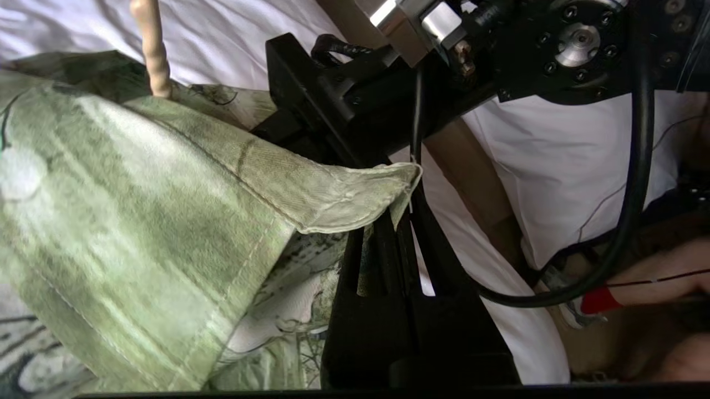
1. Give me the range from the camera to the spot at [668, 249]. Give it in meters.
Looks like 1.109 m.
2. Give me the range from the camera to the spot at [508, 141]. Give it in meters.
Looks like 1.042 m.
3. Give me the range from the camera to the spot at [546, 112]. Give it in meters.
Looks like 0.924 m.
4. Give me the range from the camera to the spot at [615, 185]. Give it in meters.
Looks like 0.881 m.
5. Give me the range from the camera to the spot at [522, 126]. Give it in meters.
Looks like 0.987 m.
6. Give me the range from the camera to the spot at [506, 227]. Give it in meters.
Looks like 1.321 m.
